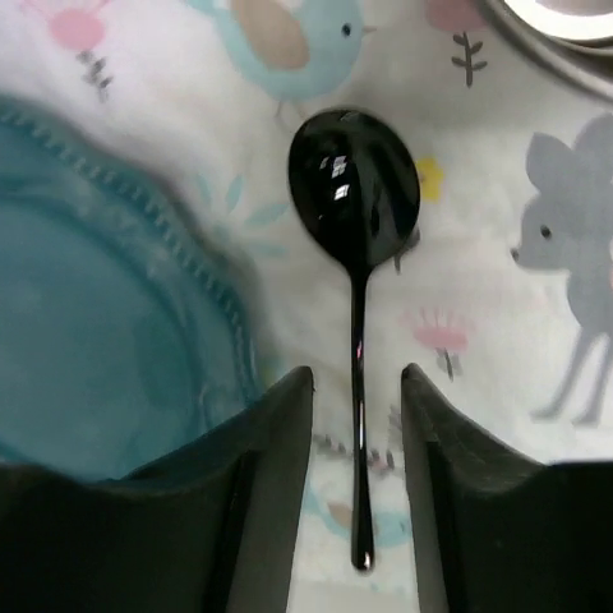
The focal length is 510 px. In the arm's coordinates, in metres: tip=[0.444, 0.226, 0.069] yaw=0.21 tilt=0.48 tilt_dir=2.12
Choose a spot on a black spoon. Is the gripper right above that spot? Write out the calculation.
Black spoon: pixel (353, 173)
Going straight down, the gripper lands at: (373, 332)
Error right in the image ≈ -0.001 m
Error up in the image ≈ 0.057 m
Image right, in the arm's axes = (cos(yaw), sin(yaw)) = (cos(0.21), sin(0.21)) = (0.978, 0.208)
Image up, in the arm's axes = (-sin(yaw), cos(yaw)) = (-0.208, 0.978)
Move = error right × image right + error up × image up = -0.001 × (0.978, 0.208) + 0.057 × (-0.208, 0.978) = (-0.013, 0.056) m
Target = tip + move = (0.444, 0.226) + (-0.013, 0.056) = (0.431, 0.282) m
Distance to move = √((-0.013)² + 0.056²) = 0.057 m
Lined up (within 0.02 m)? 0.057 ≥ 0.02, so no
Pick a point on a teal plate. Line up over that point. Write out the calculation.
Teal plate: pixel (109, 350)
Going straight down, the gripper lands at: (373, 332)
Error right in the image ≈ -0.102 m
Error up in the image ≈ -0.012 m
Image right, in the arm's axes = (cos(yaw), sin(yaw)) = (cos(0.21), sin(0.21)) = (0.978, 0.208)
Image up, in the arm's axes = (-sin(yaw), cos(yaw)) = (-0.208, 0.978)
Move = error right × image right + error up × image up = -0.102 × (0.978, 0.208) + (-0.012) × (-0.208, 0.978) = (-0.097, -0.033) m
Target = tip + move = (0.444, 0.226) + (-0.097, -0.033) = (0.347, 0.193) m
Distance to move = √((-0.097)² + (-0.033)²) = 0.102 m
Lined up before the move (within 0.02 m)? 0.102 ≥ 0.02, so no
